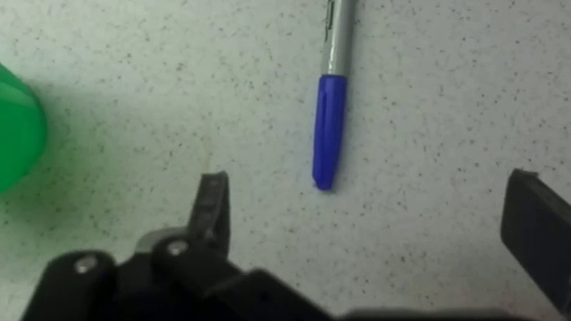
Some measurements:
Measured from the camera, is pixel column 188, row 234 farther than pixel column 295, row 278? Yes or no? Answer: No.
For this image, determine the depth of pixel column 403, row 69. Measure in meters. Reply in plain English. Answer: The depth is 0.243 m.
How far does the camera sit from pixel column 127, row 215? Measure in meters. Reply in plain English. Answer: It's about 0.239 m away.
